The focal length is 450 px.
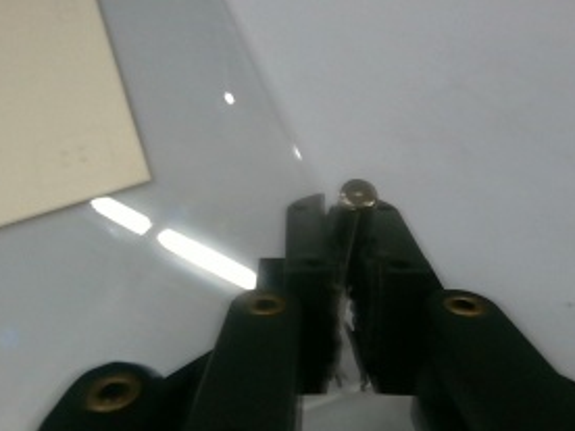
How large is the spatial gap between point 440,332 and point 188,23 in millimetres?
204

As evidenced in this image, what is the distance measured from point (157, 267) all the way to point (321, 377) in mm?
81

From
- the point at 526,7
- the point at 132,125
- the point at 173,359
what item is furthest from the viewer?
the point at 526,7

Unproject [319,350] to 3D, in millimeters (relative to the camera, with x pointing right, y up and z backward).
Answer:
(6, -24, -81)

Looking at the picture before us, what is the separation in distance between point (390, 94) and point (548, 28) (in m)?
0.099

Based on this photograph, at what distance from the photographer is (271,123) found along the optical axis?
182 mm

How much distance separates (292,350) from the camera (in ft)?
0.206

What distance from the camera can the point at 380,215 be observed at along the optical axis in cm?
9.6

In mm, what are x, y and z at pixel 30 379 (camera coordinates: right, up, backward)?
(-71, -46, -126)

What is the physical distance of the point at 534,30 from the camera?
0.717 ft

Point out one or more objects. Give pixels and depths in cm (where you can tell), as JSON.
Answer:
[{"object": "small metal pin", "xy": [359, 192], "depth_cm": 9.1}, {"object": "clear sheet", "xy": [196, 163]}]

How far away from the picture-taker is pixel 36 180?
166 millimetres

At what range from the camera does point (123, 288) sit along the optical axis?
0.141m

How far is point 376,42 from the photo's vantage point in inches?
8.38

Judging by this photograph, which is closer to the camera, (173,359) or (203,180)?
(173,359)

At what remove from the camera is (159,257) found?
0.485 feet

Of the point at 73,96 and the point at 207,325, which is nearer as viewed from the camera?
the point at 207,325

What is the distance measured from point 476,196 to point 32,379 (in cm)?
15.2
